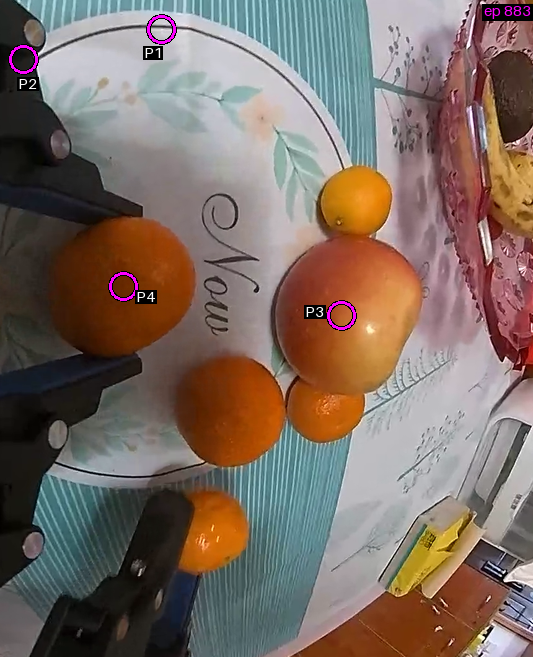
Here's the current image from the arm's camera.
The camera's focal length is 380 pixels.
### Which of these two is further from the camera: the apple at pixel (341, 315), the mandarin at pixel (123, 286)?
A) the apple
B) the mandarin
A

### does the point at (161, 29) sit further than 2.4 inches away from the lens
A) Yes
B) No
A

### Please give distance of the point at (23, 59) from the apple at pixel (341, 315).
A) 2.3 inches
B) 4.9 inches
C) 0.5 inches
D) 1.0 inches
B

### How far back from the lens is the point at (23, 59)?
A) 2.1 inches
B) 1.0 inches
A

